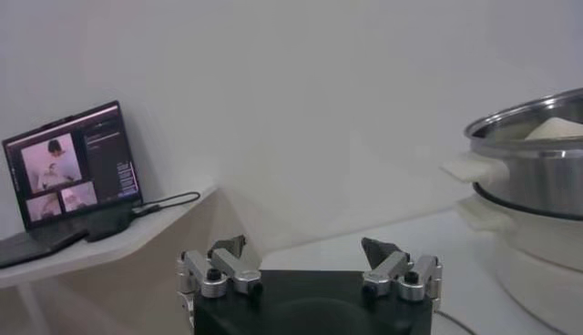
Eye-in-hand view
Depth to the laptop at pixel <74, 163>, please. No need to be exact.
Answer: 74 centimeters, roughly.
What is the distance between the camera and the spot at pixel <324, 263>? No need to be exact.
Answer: The camera is 61 centimeters from the spot at pixel <324, 263>.
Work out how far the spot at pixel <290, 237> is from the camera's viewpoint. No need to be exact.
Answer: It's 73 centimeters away.
